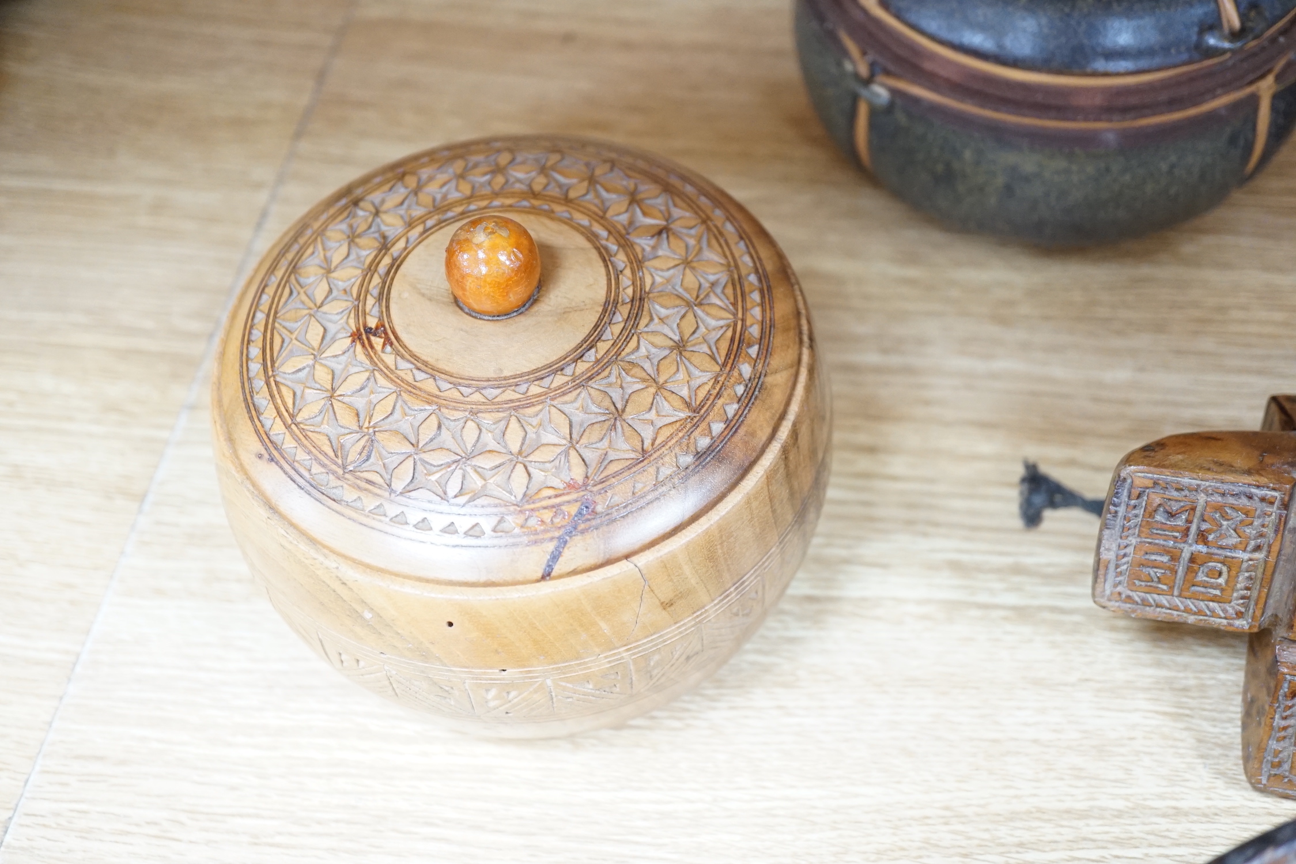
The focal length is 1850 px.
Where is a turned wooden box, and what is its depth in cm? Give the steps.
Location: (525, 433)
Opposite edges: (219, 438), (826, 427)
Size in pixels = √((826 - 219)² + (438 - 427)²) = 607 px
Physical size ≈ 14.4 cm
Distance = focal length × physical size / size in pixels = 1850 × 14.4 / 607 = 43.9 cm
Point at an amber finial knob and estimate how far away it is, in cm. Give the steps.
Location: (492, 267)
Opposite edges: (481, 217), (504, 316)
Size in pixels = √((504 - 481)² + (316 - 217)²) = 102 px
Physical size ≈ 2.4 cm
Distance = focal length × physical size / size in pixels = 1850 × 2.4 / 102 = 43.5 cm
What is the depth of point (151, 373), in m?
0.583
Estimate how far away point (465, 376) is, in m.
0.433
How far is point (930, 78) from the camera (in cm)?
53.1
